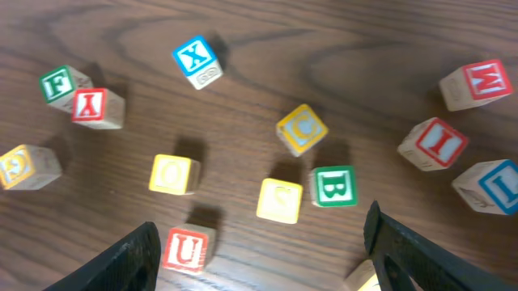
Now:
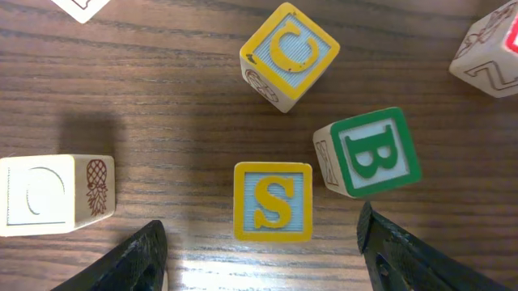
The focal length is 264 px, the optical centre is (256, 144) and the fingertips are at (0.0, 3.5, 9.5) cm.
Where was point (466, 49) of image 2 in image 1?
[406, 140]
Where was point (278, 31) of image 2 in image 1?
[297, 117]
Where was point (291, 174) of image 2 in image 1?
[292, 188]
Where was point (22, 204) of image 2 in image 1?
[162, 177]
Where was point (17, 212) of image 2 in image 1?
[160, 180]
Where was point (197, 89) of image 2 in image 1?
[251, 135]
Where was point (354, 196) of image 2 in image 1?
[321, 205]
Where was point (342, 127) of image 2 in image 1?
[321, 170]
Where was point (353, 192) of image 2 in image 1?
[321, 203]
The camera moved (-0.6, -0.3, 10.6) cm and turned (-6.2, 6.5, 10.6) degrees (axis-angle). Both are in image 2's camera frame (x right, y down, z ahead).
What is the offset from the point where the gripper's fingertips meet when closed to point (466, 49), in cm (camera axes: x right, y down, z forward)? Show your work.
Same point in image 1: (406, 140)
Lens distortion: small
Without the rotation = (406, 140) rotated by (6.2, -6.5, -10.6) degrees = (365, 89)
Parallax in x = 365 - 466 = -101 px
Pixels from centre = 365 - 256 = 109 px
Depth = (focal length * move right - pixels from centre * move ahead) / parallax = (264 * (-0.6) - 109 * 10.6) / (-101) = (-158.4 - 1155.4) / (-101) = -1313.8 / (-101) = 13.0 cm
Right of the camera ~ 10.5 cm
Down from the camera ~ -4.8 cm
Offset = (right, down, depth) - fingertips = (10.5, -4.8, 13.0) - (0.0, 3.5, 9.5) = (10.5, -8.3, 3.5) cm
If I closed now, would that point be between the fingertips? no
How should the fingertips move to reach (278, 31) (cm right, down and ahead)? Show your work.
Same point in image 1: (297, 117)
Lens distortion: small
Without the rotation = (297, 117) rotated by (6.2, -6.5, -10.6) degrees = (259, 84)
Parallax in y = 84 - 31 = 53 px
Pixels from centre = 84 - 144 = -60 px
Depth = (focal length * move down - pixels from centre * move ahead) / parallax = (264 * (-0.3) - (-60) * 10.6) / 53 = (-79.2 - (-636)) / 53 = 556.8 / 53 = 10.5 cm
Right of the camera = (x - centre x) * depth / focal length = (278 - 256) * 10.5 / 264 = 0.9 cm
Down from the camera = (y - centre y) * depth / focal length = (31 - 144) * 10.5 / 264 = -4.5 cm
Offset = (right, down, depth) - fingertips = (0.9, -4.5, 10.5) - (0.0, 3.5, 9.5) = (0.9, -8.0, 1.0) cm
If I closed now, would that point be between the fingertips? no
